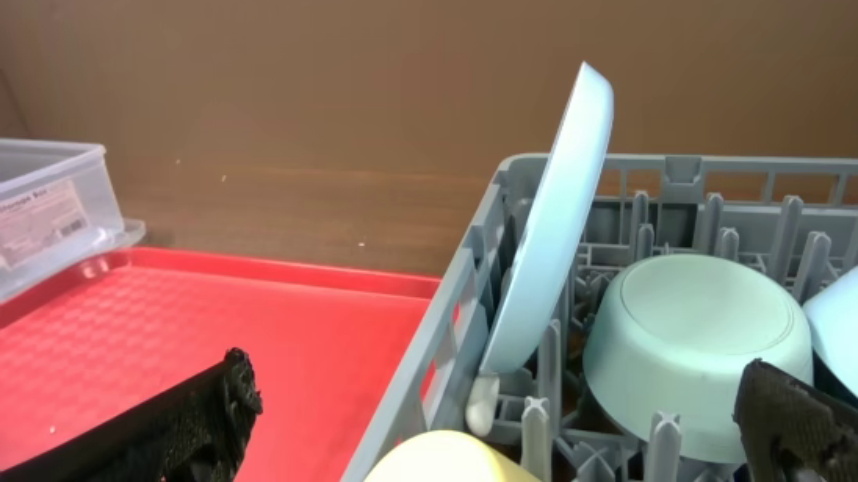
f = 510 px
Query: What side-to-side motion aligns the claw with the plate at pixel (556,232)? [inches] A rough figure will do. Use signs: + is right.
Result: 1
Query: Should the jaws be shifted right to match up with the rack at pixel (749,172)?
Result: Yes.
Query: How far forward along the approach axis does the rack at pixel (749,172) sit relative to the gripper's fingertips? [inches] A rough figure will do.
Result: 12
Query: Along the gripper's forward direction, how far do the fingertips have left to the plate at pixel (556,232)? [inches] A rough figure will do.
Result: 4
